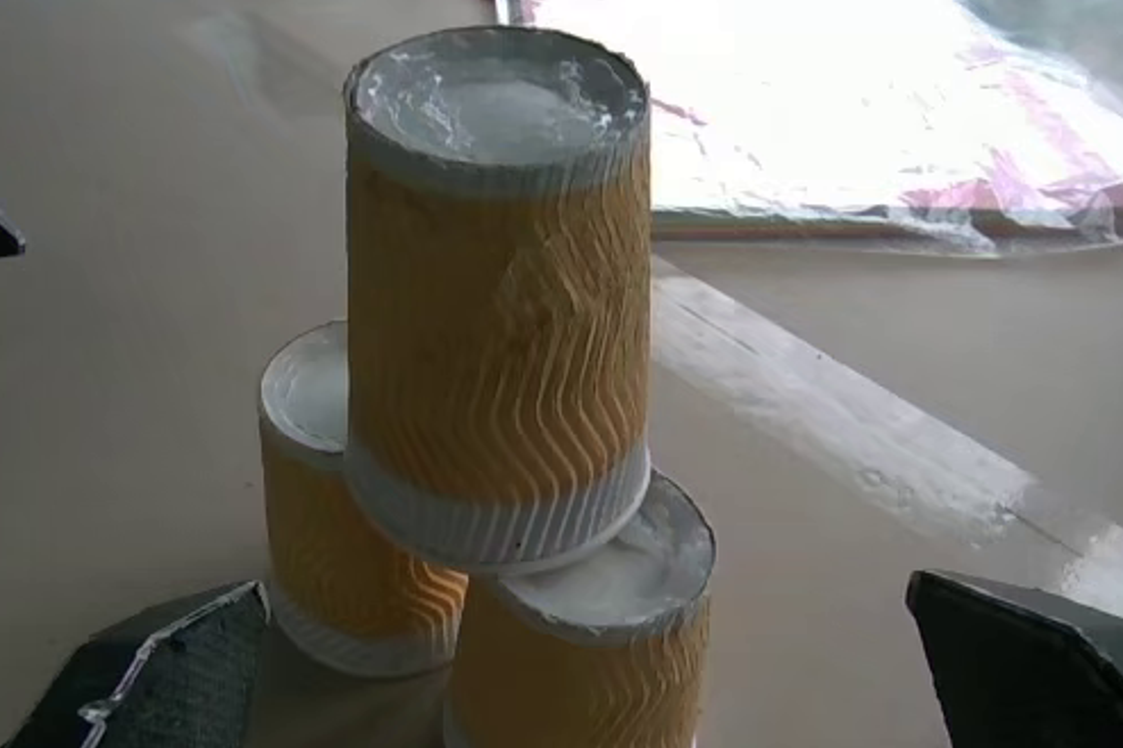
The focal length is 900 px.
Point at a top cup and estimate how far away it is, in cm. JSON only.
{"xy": [498, 142], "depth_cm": 15.3}
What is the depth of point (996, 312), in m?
0.41
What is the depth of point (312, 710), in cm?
26.2
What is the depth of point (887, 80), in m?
0.53
